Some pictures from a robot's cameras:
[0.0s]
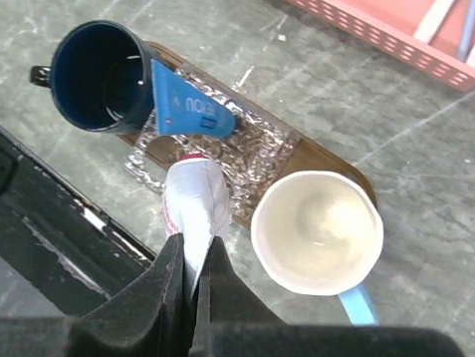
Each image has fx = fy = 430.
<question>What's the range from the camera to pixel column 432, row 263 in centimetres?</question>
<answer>39.6</answer>
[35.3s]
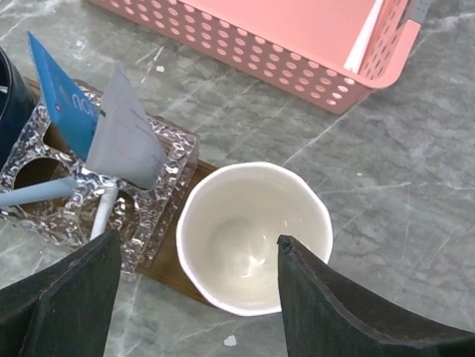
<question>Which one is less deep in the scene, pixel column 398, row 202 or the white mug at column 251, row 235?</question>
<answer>white mug at column 251, row 235</answer>
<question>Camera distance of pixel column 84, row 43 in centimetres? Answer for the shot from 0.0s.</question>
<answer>36.8</answer>
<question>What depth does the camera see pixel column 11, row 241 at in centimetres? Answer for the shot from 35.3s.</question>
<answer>34.7</answer>
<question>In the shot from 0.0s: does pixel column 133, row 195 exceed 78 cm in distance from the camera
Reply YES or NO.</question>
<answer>NO.</answer>
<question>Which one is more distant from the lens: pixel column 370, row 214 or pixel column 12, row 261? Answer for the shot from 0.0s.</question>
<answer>pixel column 12, row 261</answer>
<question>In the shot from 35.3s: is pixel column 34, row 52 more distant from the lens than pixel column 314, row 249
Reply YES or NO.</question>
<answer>NO.</answer>
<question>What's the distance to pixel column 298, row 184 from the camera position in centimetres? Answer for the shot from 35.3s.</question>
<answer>23.8</answer>
